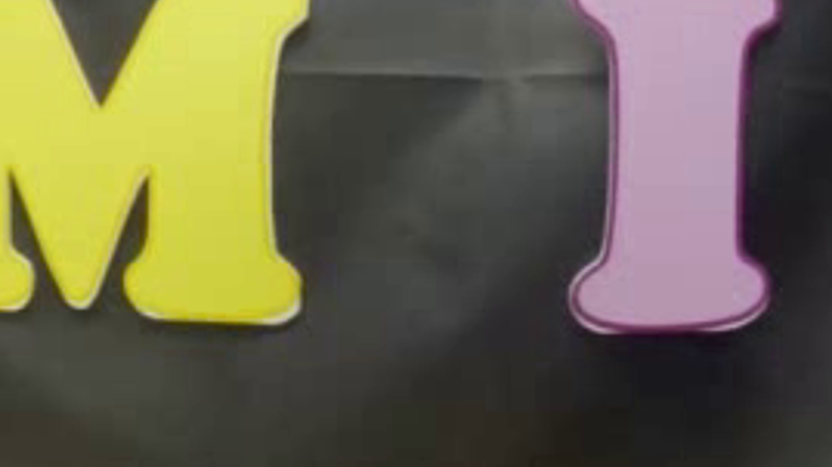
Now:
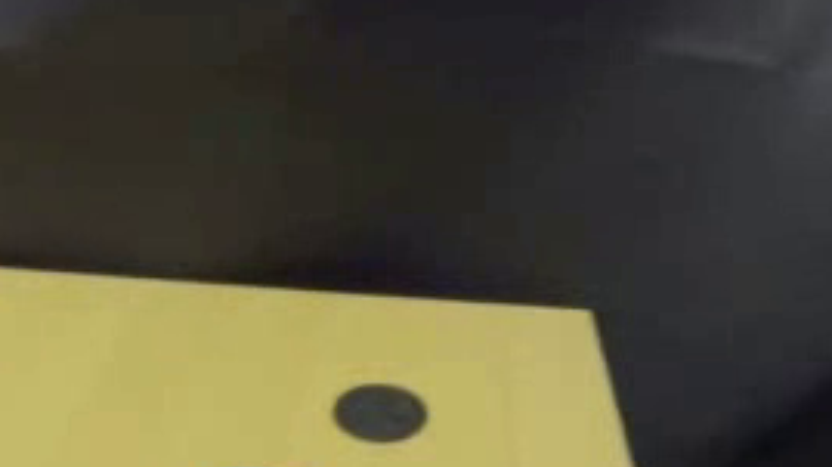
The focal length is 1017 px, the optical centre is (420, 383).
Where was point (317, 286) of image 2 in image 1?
out of view
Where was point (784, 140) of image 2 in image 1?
out of view
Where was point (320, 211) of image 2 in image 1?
out of view
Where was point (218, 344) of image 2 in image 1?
out of view
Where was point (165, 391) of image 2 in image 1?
out of view
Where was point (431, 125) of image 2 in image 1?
out of view
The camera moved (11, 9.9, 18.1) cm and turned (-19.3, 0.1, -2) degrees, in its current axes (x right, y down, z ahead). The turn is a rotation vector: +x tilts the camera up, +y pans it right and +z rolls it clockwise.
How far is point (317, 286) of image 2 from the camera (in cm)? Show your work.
In image 1: out of view, so can't triangulate
Depth by eye ≈ 75.5 cm
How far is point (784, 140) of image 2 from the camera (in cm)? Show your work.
In image 1: out of view, so can't triangulate
Depth by eye ≈ 66.0 cm
